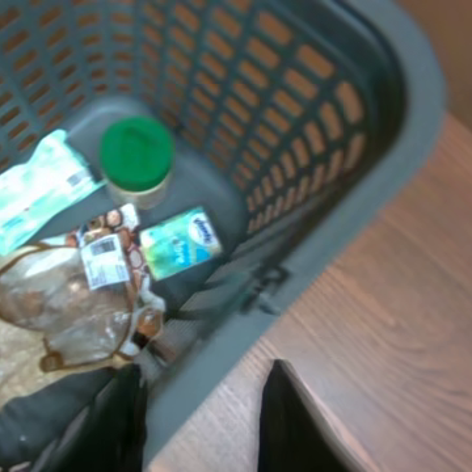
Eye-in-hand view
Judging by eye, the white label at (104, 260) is 412 millimeters from the camera.
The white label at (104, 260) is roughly 37 millimeters across.
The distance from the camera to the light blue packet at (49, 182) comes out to 429 millimeters.
